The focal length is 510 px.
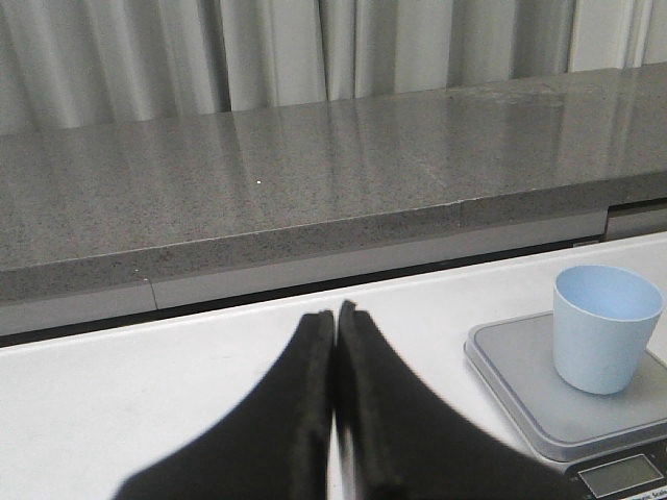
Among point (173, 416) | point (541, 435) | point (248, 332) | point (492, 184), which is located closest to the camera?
point (541, 435)

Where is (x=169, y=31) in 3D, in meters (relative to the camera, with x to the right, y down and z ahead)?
(-0.337, -0.398, 1.051)

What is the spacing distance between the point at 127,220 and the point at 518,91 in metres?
0.859

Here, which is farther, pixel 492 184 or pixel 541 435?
pixel 492 184

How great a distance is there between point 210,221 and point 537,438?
1.351 feet

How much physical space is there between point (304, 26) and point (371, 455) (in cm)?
111.1

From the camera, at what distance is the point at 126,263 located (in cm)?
56.3

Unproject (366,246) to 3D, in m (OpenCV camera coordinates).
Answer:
(0.039, 0.024, 0.623)

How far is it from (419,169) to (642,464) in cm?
44.3

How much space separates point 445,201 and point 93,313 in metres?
0.430

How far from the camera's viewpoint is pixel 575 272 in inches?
16.59

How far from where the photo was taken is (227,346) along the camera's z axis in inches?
21.65

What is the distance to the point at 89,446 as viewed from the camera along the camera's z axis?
443mm

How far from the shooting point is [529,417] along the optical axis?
1.307 feet

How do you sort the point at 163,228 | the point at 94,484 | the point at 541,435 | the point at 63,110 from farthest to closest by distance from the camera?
the point at 63,110 > the point at 163,228 > the point at 94,484 > the point at 541,435

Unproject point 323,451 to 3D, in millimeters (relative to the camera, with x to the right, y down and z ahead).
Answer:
(-2, 35, 79)

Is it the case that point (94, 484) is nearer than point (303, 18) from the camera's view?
Yes

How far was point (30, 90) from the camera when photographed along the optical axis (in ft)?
3.390

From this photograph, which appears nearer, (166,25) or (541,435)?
(541,435)

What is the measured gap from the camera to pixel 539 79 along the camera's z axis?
1195 mm

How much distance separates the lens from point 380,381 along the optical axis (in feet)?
0.277

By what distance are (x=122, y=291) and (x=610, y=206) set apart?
622 mm

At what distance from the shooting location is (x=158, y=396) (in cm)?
49.1
